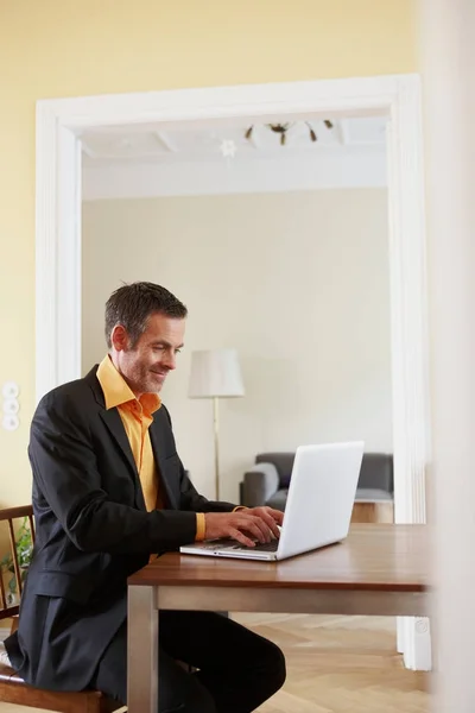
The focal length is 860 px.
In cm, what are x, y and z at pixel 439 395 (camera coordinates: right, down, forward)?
(12, 2, 53)

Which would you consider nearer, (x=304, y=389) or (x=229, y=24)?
(x=229, y=24)

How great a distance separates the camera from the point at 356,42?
157 inches

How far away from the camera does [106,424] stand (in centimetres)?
205

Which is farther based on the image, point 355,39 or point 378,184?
point 378,184

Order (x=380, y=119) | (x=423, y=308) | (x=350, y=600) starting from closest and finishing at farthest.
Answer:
(x=350, y=600) < (x=423, y=308) < (x=380, y=119)

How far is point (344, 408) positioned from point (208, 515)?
5651 mm

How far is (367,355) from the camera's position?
7520mm

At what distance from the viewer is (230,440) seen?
763 centimetres

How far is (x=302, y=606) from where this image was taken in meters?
1.57

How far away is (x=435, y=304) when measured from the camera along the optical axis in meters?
0.54

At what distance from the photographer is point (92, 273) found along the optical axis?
26.3ft

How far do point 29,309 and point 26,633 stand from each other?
7.93 ft

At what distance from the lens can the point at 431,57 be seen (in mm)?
533

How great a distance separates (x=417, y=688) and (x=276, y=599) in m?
2.19

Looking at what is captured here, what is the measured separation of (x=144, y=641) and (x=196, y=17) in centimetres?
331

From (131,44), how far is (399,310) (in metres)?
1.82

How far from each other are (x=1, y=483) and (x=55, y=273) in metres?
1.04

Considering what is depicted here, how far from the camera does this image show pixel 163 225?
7902mm

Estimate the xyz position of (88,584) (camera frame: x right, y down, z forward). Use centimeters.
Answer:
(-33, 50, 190)

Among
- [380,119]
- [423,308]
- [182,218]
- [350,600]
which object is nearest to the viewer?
[350,600]

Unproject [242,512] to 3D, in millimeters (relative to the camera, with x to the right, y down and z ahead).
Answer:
(12, 357, 1977)

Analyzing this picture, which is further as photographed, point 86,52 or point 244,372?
point 244,372
